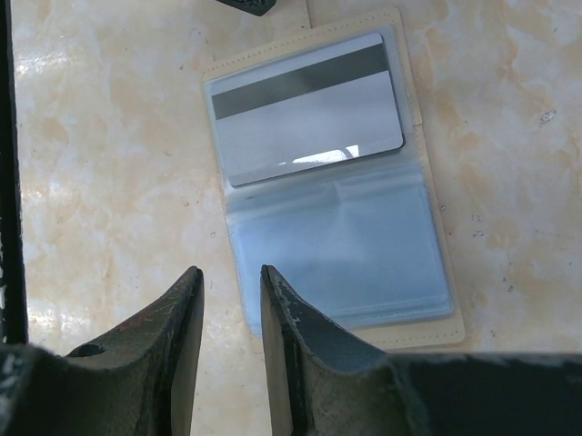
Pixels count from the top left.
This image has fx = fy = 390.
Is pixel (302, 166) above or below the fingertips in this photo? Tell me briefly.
In the photo, pixel (302, 166) is above the fingertips.
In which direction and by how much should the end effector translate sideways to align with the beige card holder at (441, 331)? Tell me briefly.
Just about 9.8 cm right.
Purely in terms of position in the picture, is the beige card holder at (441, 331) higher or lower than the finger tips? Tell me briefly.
In the picture, the beige card holder at (441, 331) appears lower than the finger tips.
